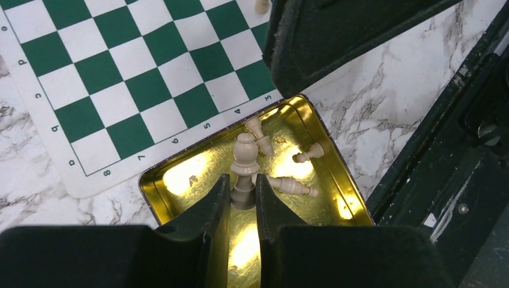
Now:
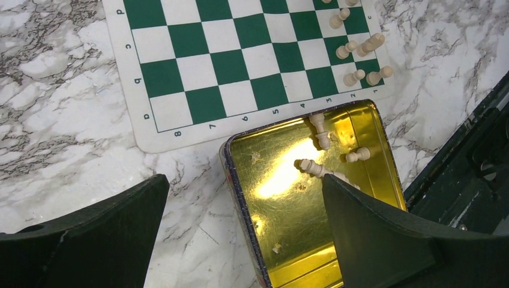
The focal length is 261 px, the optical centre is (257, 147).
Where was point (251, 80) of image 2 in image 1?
[174, 98]
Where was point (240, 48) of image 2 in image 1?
[156, 67]
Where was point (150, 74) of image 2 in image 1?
[67, 119]
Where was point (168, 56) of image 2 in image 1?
[81, 95]
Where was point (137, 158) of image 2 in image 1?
[71, 206]
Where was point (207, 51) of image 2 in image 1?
[121, 79]
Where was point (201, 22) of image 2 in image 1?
[108, 49]
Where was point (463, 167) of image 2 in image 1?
[456, 136]
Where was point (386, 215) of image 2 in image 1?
on the gripper
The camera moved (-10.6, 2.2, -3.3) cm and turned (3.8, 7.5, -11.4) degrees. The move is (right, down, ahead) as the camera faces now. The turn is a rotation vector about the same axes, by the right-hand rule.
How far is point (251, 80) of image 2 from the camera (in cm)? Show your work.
In image 1: (174, 98)
Lens distortion: small
Corrected for the turn = (174, 98) rotated by (-3.8, -7.5, 11.4) degrees = (146, 94)
Parallax in x = 146 - 251 = -105 px
Pixels from centre = 146 - 257 = -111 px
Depth = (focal length · move right - pixels from centre · move ahead) / parallax = (261 · (-10.6) - (-111) · (-3.3)) / (-105) = (-2766.6 - 366.3) / (-105) = -3132.9 / (-105) = 29.8 cm
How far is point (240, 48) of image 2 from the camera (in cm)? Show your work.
In image 1: (156, 67)
Lens distortion: small
Corrected for the turn = (156, 67) rotated by (-3.8, -7.5, 11.4) degrees = (135, 59)
Parallax in x = 135 - 240 = -105 px
Pixels from centre = 135 - 257 = -122 px
Depth = (focal length · move right - pixels from centre · move ahead) / parallax = (261 · (-10.6) - (-122) · (-3.3)) / (-105) = (-2766.6 - 402.6) / (-105) = -3169.2 / (-105) = 30.2 cm
